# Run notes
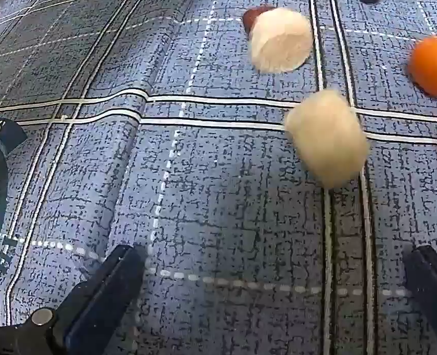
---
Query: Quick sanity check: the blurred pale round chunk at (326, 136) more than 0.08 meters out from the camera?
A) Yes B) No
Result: A) Yes
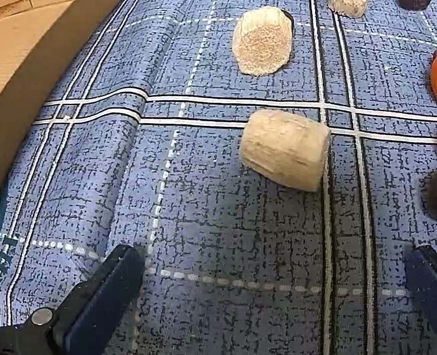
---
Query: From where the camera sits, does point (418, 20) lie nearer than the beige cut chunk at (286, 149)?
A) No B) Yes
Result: A) No
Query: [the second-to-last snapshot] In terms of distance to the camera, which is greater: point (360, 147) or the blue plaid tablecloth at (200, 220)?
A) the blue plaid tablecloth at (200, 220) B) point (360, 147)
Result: A) the blue plaid tablecloth at (200, 220)
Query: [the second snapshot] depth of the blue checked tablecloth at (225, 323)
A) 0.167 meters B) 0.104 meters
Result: B) 0.104 meters
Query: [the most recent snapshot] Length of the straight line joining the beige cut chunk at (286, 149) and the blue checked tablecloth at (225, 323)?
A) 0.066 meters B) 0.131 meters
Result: A) 0.066 meters
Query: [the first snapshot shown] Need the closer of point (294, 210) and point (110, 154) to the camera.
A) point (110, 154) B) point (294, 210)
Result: B) point (294, 210)
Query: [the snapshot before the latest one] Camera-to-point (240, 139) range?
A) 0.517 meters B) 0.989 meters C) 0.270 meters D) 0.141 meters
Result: D) 0.141 meters
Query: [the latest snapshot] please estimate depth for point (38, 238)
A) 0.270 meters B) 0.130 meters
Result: B) 0.130 meters
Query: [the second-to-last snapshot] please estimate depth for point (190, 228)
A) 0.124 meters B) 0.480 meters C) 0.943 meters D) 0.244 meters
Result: A) 0.124 meters
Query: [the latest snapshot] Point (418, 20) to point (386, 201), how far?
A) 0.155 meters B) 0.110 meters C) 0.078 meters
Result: A) 0.155 meters
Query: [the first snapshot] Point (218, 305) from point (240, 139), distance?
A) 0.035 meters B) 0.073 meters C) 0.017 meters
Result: B) 0.073 meters
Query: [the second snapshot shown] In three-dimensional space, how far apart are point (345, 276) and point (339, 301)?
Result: 0.010 meters
